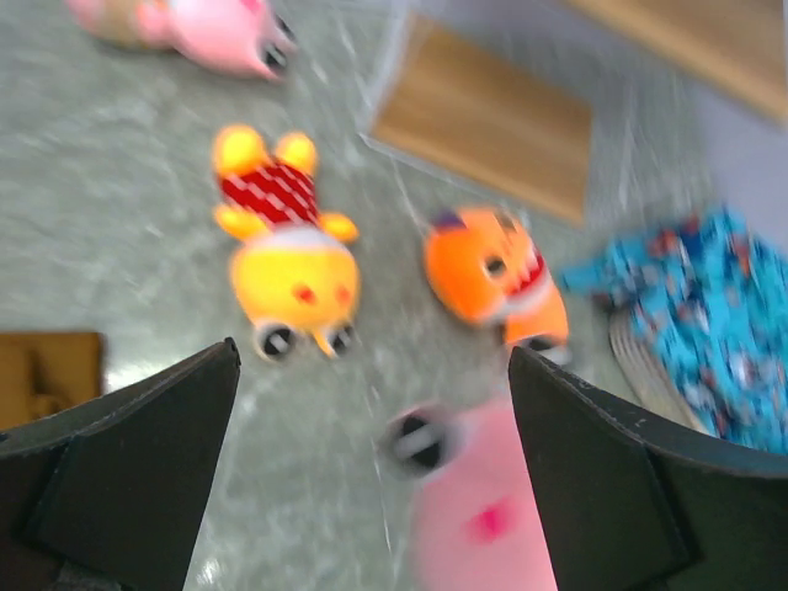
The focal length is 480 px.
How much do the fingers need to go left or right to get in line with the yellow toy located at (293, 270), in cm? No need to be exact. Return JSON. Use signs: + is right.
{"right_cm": -8}
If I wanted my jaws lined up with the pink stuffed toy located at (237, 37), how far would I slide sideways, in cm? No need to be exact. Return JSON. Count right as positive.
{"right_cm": -14}
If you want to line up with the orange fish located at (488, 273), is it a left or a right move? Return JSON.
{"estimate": "right"}
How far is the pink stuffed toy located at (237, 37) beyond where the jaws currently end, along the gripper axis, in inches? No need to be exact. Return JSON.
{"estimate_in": 15}
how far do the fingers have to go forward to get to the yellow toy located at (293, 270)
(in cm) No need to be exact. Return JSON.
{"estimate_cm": 18}
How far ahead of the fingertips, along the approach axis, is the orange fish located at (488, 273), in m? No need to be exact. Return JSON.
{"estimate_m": 0.22}
